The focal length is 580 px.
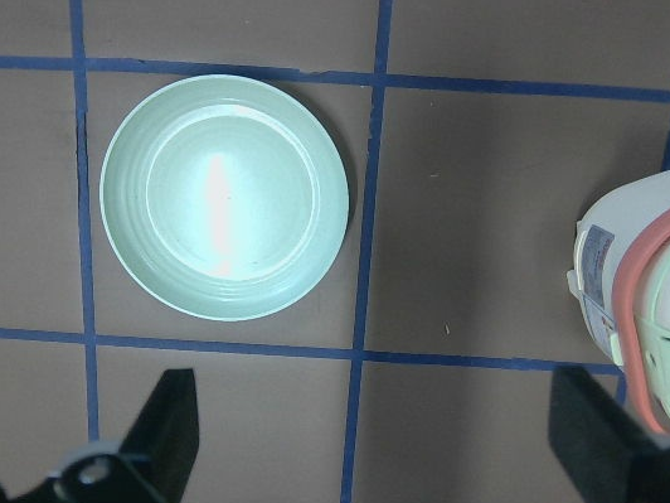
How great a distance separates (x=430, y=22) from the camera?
462mm

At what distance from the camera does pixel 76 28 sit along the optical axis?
46.2 centimetres

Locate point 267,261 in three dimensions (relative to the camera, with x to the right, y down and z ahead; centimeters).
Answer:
(-5.7, 0.9, 49.5)

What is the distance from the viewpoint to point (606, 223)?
1.427ft

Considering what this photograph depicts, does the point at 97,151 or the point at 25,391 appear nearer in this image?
the point at 97,151

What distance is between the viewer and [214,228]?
1.609ft

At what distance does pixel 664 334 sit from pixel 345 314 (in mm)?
249

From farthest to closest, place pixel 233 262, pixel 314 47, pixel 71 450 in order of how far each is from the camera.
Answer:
pixel 71 450 → pixel 233 262 → pixel 314 47

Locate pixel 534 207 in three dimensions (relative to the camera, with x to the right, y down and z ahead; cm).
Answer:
(16.7, -3.7, 48.9)

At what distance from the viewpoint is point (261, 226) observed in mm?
490

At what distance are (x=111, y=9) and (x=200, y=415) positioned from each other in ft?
1.155

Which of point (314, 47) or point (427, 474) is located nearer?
point (314, 47)

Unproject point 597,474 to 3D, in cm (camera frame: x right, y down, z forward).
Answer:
(5.5, 4.7, 12.4)

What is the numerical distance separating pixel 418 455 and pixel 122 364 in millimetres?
278

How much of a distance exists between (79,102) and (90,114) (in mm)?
12

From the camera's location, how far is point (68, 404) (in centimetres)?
52.5

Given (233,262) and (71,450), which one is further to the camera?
(71,450)

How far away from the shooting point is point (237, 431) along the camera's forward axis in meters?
0.529

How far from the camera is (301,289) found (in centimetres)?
49.3

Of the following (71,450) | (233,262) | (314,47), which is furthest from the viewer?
(71,450)

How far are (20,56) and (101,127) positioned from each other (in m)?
0.085

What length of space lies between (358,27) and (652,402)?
341 mm

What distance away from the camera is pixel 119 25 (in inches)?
18.20
